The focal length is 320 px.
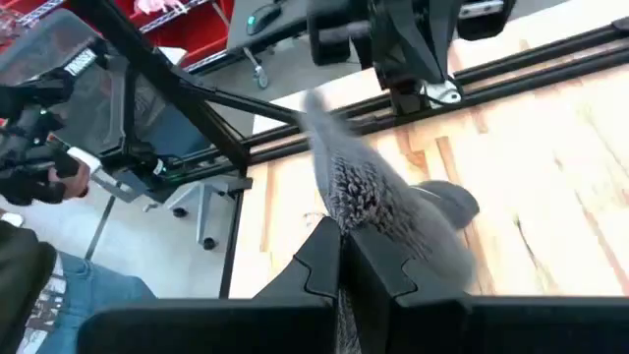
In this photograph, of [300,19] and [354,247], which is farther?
[300,19]

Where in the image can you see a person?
[40,275]

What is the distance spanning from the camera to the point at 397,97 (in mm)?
549

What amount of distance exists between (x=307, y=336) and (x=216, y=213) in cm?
188.8

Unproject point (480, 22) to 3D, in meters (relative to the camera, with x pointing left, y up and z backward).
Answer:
(-0.159, 0.148, -0.300)

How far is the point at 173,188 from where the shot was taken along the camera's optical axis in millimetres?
775

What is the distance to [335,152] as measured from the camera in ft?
0.360

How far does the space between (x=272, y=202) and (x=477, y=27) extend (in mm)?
449

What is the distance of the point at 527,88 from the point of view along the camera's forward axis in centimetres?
53.9

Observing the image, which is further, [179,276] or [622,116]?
[179,276]

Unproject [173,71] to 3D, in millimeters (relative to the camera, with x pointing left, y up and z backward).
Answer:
(208, 160, -474)

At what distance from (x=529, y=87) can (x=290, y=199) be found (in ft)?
1.521

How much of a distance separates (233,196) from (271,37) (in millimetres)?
546

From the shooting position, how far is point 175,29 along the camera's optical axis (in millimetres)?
2217

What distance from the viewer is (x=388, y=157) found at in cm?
57.9

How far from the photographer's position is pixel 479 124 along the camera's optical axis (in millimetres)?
544

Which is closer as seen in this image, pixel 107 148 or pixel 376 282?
pixel 376 282

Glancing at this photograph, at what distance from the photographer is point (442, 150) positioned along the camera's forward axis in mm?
544
